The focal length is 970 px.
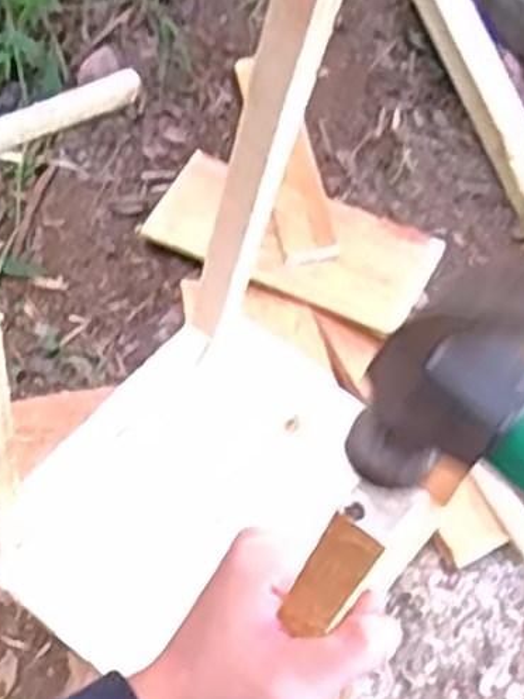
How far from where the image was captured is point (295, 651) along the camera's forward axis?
1.096ft

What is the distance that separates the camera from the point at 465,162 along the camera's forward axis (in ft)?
3.184

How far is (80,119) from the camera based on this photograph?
0.958m

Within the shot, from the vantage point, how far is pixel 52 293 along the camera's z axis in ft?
2.877

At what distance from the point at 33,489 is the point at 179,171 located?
1.385 ft

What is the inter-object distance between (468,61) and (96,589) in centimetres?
64.3

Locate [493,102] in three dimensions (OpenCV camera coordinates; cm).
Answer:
(20.9, -21.9, 96.9)

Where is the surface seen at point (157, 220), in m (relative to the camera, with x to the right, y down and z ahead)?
(-0.094, -0.110, 0.883)

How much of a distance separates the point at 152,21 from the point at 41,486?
0.548 metres

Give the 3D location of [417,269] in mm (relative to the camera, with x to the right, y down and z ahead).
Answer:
(130, -63, 870)

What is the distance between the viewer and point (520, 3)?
3.191 ft

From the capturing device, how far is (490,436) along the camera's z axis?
8.17 inches

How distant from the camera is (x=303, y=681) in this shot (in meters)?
0.329

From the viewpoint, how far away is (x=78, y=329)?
860 millimetres

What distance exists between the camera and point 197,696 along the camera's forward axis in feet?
1.144
